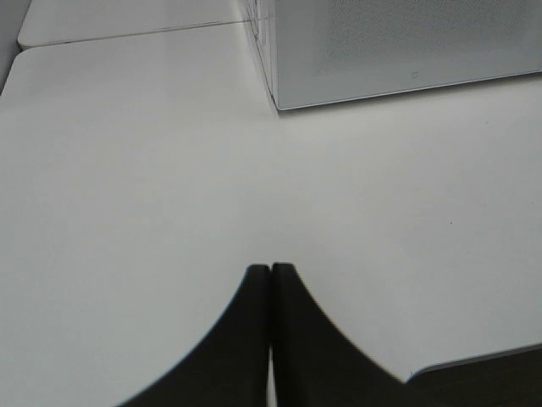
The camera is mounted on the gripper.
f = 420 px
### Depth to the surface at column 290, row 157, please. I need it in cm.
approximately 50.0 centimeters

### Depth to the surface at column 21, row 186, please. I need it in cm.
approximately 48.8 centimeters

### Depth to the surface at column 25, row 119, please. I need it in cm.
approximately 56.4 centimeters

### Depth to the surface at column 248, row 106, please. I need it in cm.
approximately 56.4 centimeters

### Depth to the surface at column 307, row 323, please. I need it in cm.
approximately 8.5 centimeters

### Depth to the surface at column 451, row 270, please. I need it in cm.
approximately 39.8 centimeters

